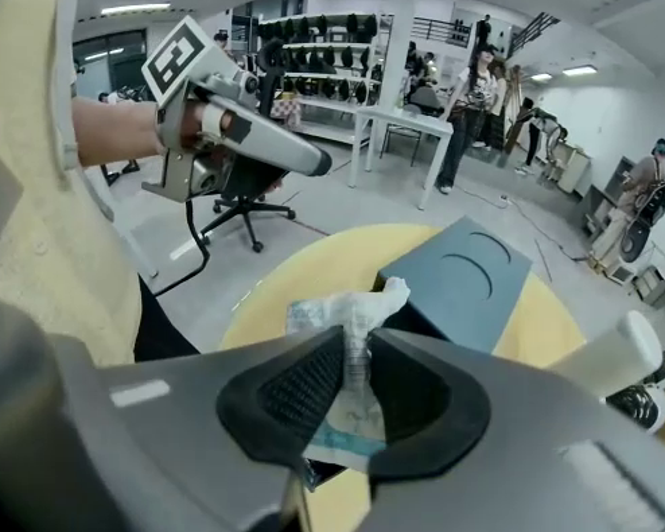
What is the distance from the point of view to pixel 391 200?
183.7 cm

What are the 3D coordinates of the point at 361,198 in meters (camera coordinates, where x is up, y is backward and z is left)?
(0.634, -1.827, -0.268)

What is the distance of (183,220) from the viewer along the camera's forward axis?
149.3cm

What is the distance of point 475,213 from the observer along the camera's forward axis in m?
1.780

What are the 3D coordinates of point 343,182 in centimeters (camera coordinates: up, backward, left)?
(87.3, -200.6, -10.8)

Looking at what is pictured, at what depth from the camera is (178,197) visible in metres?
0.167

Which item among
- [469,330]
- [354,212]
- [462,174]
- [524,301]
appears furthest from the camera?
[462,174]

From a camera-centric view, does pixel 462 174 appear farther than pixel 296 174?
Yes

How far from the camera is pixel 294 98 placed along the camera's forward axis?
90.35 inches

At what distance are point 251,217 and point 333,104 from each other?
197.9cm

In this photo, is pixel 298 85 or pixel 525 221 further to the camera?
pixel 298 85

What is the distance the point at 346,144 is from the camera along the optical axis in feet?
9.131

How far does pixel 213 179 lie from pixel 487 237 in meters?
0.414

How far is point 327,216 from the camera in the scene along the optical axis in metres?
1.624

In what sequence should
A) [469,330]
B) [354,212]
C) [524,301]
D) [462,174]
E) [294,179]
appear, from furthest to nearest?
[462,174] → [294,179] → [354,212] → [524,301] → [469,330]

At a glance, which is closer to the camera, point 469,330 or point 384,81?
point 469,330

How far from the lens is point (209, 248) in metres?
1.336

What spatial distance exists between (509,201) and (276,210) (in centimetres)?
288.1

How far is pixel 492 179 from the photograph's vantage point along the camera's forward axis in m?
2.319

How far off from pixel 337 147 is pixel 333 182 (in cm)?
112.8

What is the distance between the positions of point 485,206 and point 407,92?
2234 mm

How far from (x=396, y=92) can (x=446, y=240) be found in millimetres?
3111

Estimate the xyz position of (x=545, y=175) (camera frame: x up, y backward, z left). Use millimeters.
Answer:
(1532, -2323, -3993)
